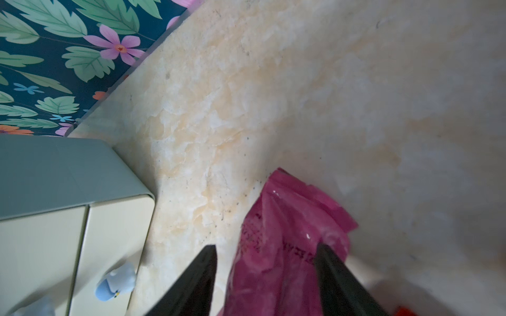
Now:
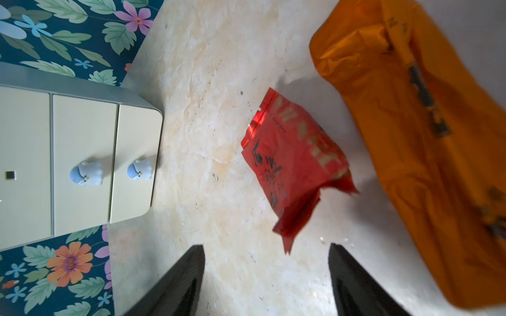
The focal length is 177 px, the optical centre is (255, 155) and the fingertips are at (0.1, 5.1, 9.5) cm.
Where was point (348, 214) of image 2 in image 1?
out of view
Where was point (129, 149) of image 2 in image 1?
[99, 260]
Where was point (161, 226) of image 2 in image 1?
out of view
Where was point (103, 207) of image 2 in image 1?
out of view
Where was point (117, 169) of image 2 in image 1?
[79, 292]
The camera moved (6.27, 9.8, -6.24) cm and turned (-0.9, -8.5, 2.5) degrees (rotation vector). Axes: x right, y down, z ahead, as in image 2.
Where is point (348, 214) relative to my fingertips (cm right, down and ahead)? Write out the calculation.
Same point in image 1: out of view, so can't triangulate
Estimated depth ≈ 11.1 cm
Right of the camera ≈ 5.8 cm
Down from the camera ≈ 3.4 cm
From the fingertips = (right, down, depth) − fingertips = (5.8, 3.4, 11.1) − (0.1, 5.1, 9.5) = (5.7, -1.7, 1.6) cm
Would closing now pinch that exact spot? no
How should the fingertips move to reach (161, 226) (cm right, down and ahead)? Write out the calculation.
Same point in image 1: out of view, so can't triangulate
Estimated depth ≈ 27.0 cm
Right of the camera ≈ -14.5 cm
Down from the camera ≈ 10.1 cm
From the fingertips = (right, down, depth) − fingertips = (-14.5, 10.1, 27.0) − (0.1, 5.1, 9.5) = (-14.6, 5.0, 17.5) cm
Would closing now pinch that exact spot? no
